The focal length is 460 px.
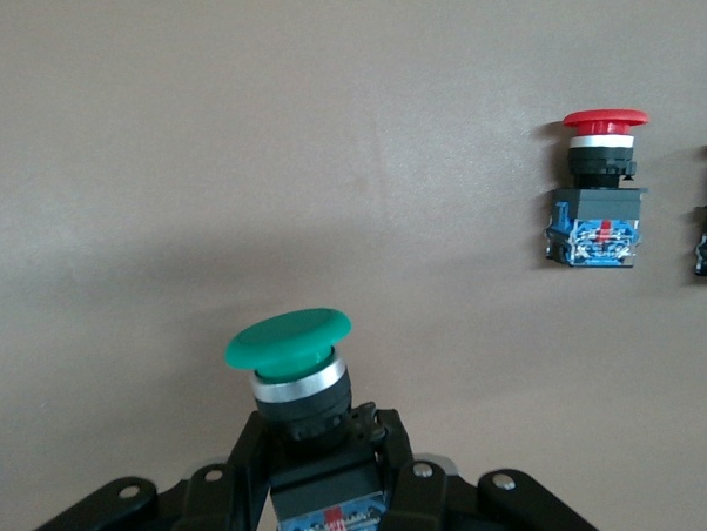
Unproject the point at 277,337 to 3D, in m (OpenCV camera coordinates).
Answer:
(-0.023, 0.022, 0.141)

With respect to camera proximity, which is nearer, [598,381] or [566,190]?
[566,190]

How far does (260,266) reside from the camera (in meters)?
0.244

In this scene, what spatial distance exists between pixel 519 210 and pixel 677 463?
184 millimetres

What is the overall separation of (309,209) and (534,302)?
13.5 cm

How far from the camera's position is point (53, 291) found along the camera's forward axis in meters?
0.239

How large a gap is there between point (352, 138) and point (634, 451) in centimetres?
24.7

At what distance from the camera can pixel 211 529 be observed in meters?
0.088

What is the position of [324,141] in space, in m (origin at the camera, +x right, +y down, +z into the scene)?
(-0.015, -0.065, 0.238)

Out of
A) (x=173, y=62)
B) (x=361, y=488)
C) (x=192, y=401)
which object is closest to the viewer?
(x=361, y=488)

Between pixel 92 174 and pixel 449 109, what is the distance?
0.617 feet

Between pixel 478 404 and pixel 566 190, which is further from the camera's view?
pixel 478 404

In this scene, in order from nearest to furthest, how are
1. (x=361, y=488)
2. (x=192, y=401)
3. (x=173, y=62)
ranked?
(x=361, y=488) < (x=173, y=62) < (x=192, y=401)

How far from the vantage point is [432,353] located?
25.4 centimetres

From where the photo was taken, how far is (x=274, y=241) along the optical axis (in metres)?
0.242

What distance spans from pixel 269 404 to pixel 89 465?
0.182 metres

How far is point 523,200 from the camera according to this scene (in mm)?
246

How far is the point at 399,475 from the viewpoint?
11.5 cm

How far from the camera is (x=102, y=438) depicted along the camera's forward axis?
0.249 metres

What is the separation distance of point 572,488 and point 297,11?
12.18 inches

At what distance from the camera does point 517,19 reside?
0.235 m

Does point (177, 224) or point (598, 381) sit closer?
point (177, 224)

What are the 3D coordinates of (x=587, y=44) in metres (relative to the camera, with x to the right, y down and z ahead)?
(0.124, -0.117, 0.238)
